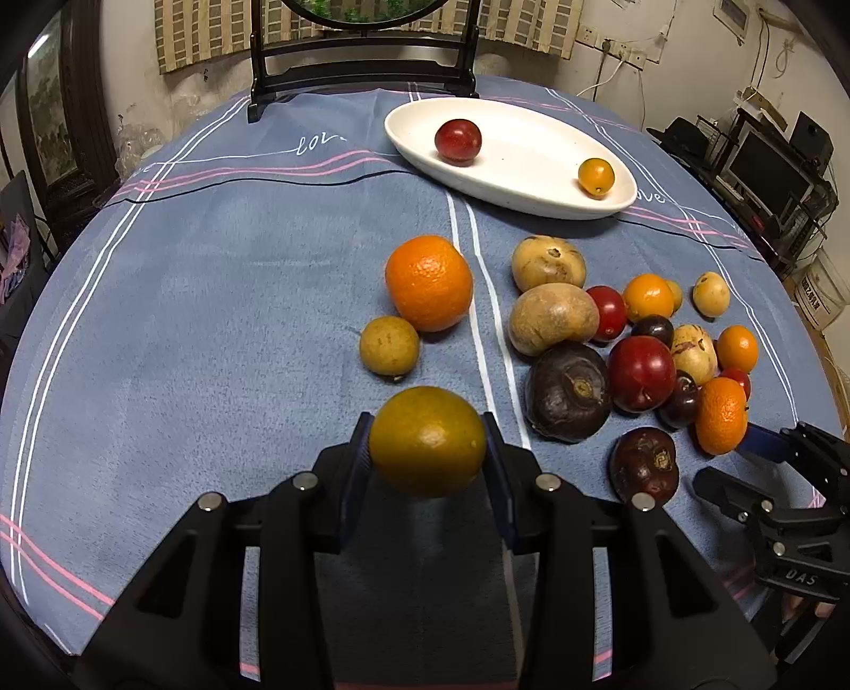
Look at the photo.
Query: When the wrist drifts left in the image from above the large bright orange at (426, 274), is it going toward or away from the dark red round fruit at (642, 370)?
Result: away from
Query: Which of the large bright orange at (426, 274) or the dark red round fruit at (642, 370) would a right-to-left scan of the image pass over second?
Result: the large bright orange
